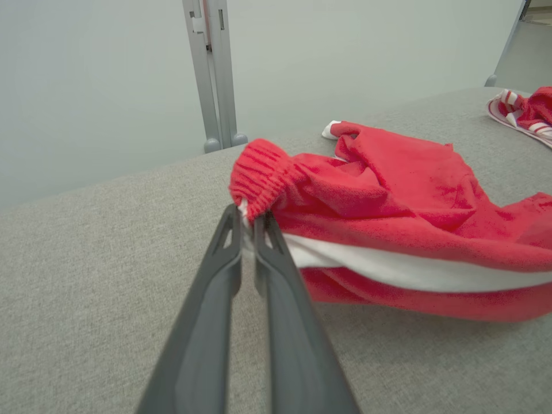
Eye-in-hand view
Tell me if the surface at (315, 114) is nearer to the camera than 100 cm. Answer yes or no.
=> yes
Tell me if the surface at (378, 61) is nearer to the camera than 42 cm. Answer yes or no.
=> no
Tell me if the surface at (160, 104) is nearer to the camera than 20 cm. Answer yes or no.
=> no
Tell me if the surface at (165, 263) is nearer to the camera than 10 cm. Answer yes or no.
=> no
